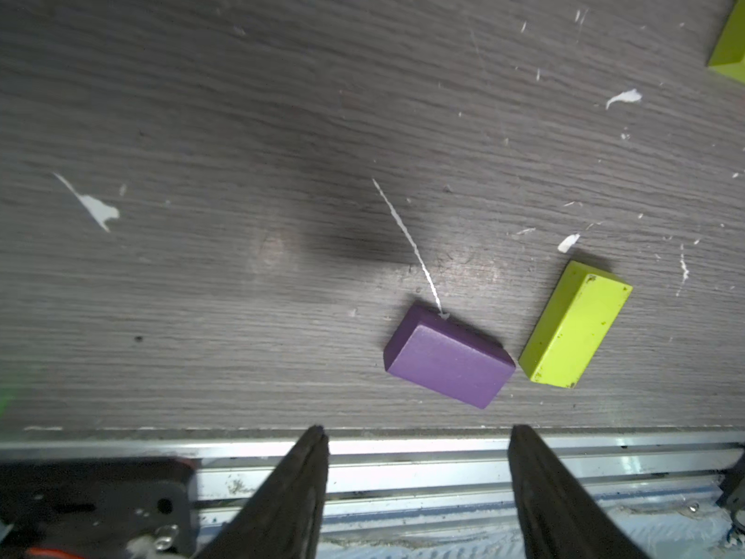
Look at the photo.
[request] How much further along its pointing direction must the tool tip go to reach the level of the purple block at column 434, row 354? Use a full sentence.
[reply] Along the tool axis, the purple block at column 434, row 354 sits beyond the tool tip by 4.8 cm.
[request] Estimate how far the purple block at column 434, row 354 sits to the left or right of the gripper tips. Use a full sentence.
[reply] For the fingers to line up with the purple block at column 434, row 354, the hand should shift 0.9 cm right.
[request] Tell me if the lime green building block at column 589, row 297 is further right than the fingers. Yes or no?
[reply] Yes.
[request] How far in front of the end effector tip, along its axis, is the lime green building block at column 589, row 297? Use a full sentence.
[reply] Only counting the approach direction, the lime green building block at column 589, row 297 is forward of the fingertip plane by 6.4 cm.
